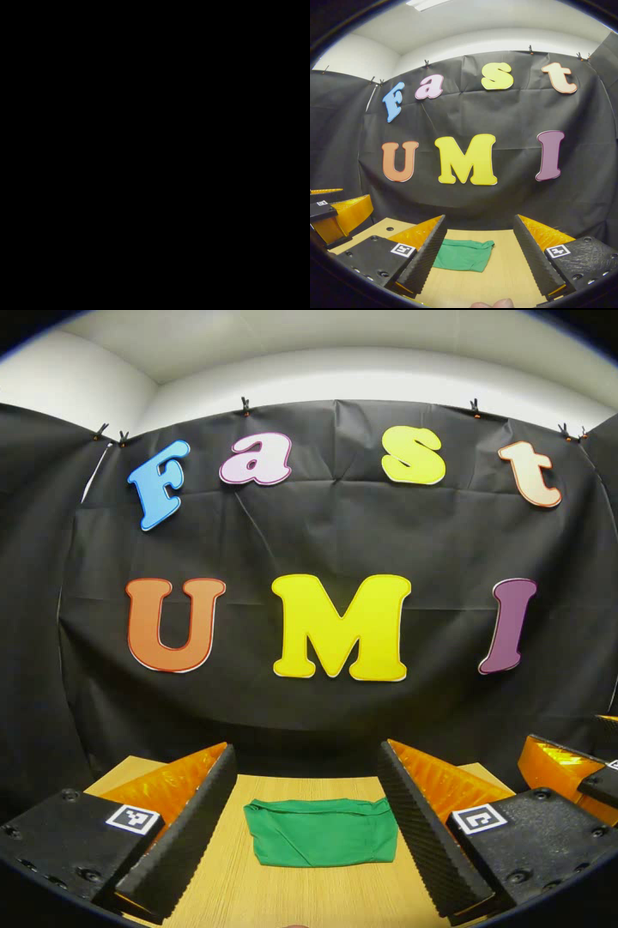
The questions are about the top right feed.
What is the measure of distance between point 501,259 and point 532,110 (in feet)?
3.034

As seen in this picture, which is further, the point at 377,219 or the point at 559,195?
the point at 377,219

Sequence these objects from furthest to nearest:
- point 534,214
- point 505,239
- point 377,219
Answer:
point 377,219 → point 534,214 → point 505,239

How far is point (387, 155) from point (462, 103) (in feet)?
2.255

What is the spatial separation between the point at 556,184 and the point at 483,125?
1.933ft

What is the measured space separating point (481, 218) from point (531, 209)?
314 millimetres

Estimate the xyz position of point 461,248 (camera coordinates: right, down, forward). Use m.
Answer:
(-0.033, 0.550, 0.550)

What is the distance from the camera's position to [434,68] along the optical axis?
3.013 ft

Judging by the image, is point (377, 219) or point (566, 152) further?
point (377, 219)

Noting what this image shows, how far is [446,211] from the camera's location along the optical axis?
0.805 meters

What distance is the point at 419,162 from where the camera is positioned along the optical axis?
2.832ft

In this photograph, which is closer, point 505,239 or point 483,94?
point 505,239

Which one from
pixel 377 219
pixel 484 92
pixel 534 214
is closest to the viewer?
pixel 534 214

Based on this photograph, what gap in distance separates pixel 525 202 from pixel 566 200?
0.888ft

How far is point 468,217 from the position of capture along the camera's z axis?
0.780 metres

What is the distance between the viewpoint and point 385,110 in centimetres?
100.0

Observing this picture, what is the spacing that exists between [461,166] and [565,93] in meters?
0.840

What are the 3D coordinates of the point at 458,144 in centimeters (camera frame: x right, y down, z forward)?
(-3.5, -6.4, 80.7)

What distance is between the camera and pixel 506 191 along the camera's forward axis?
0.720 metres

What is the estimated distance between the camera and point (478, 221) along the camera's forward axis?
768 millimetres

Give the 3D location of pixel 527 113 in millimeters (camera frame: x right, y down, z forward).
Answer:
(361, -272, 703)

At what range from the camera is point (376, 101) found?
106.8cm

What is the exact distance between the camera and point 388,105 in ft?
3.326
